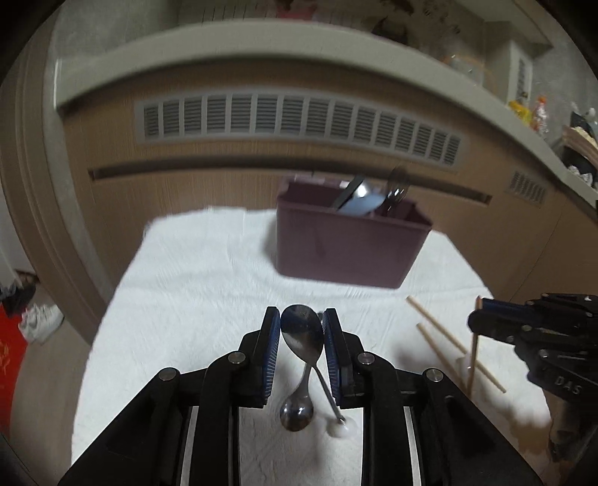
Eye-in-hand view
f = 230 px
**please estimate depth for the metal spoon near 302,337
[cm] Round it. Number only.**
12

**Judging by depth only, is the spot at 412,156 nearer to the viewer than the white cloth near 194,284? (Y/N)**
N

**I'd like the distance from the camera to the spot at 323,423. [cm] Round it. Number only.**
16

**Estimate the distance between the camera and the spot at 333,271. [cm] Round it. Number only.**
29

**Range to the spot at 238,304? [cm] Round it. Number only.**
26

